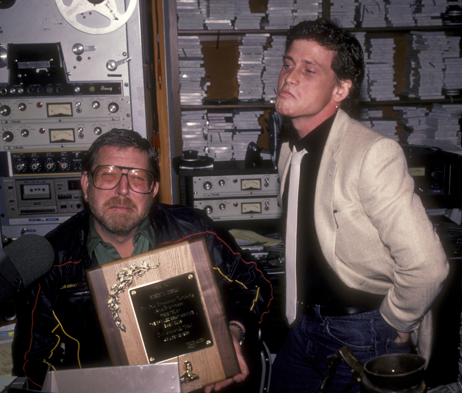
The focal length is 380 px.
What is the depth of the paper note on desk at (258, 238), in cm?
233.4
